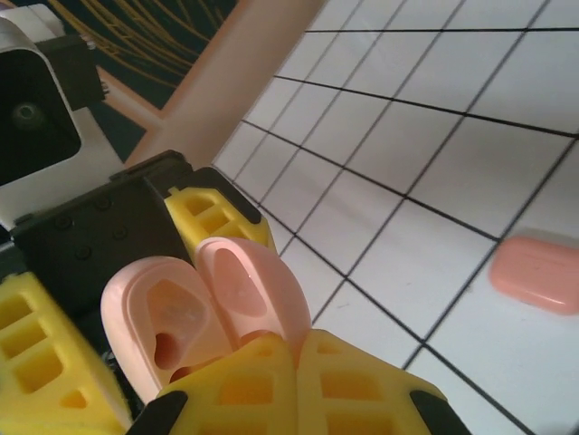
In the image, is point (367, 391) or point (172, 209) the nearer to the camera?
point (367, 391)

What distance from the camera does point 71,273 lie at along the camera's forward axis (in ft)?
0.42

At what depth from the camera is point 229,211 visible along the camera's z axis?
0.14 metres

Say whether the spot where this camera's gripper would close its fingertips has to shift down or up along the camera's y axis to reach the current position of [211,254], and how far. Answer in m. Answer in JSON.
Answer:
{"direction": "up", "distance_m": 0.026}

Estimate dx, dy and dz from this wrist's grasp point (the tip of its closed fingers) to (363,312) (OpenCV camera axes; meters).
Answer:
(0.066, 0.050, 0.237)

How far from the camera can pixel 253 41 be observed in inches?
26.76

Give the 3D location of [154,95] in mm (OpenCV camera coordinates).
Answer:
(-242, -225, 638)

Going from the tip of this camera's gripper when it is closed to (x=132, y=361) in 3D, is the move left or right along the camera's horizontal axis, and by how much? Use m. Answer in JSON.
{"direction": "left", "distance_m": 0.036}

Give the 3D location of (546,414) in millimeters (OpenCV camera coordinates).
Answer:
(158, 118, 217)

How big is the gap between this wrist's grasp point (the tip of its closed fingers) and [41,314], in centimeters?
7.5

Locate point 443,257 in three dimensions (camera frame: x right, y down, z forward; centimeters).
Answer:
(13.1, 3.1, 30.2)

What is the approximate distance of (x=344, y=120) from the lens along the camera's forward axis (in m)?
0.47

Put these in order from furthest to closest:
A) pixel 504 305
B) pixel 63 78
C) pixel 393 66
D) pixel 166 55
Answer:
1. pixel 166 55
2. pixel 393 66
3. pixel 504 305
4. pixel 63 78

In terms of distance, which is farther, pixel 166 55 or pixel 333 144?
pixel 166 55

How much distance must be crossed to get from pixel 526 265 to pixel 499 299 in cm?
3.4

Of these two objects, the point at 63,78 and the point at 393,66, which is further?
the point at 393,66

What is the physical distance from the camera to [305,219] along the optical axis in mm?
436

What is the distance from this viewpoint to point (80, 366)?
0.10 m

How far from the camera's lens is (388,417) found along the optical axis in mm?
57

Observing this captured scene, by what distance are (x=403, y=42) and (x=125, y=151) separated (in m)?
0.50

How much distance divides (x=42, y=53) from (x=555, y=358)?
1.008ft

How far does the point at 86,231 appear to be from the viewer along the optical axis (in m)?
0.14

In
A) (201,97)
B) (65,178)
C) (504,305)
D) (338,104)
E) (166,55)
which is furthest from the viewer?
(201,97)

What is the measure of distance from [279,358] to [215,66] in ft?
2.25

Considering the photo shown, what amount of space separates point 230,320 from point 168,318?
1.6 centimetres

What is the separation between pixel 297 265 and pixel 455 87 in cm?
25.6

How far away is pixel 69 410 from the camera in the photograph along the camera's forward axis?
89mm
